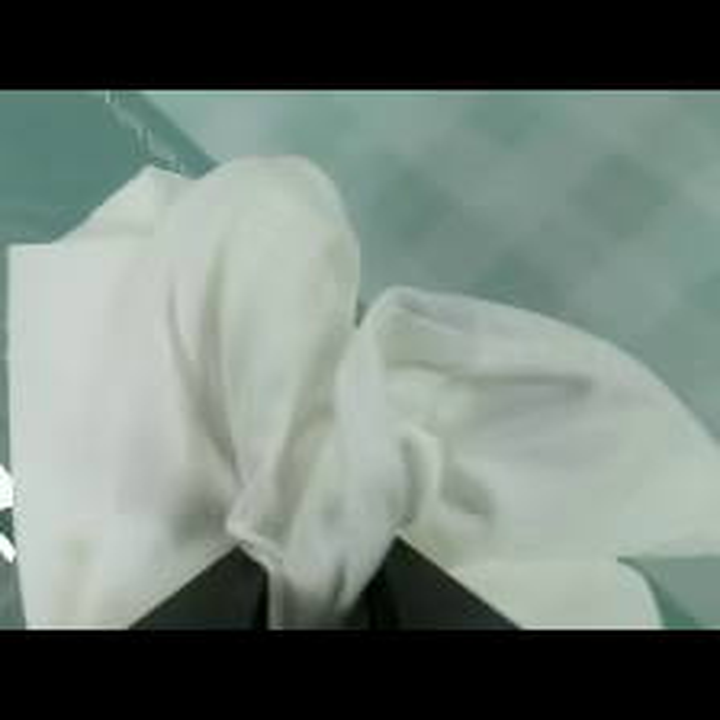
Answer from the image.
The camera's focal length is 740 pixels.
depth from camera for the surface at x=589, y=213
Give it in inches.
15.4 inches.
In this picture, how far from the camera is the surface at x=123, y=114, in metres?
0.494 metres.
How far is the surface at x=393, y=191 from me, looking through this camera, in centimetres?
42.3 centimetres.
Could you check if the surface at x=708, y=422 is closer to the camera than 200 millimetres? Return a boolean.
False
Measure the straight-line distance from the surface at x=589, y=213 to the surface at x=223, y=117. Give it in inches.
9.3 inches.
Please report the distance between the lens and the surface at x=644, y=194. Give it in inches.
15.2 inches.
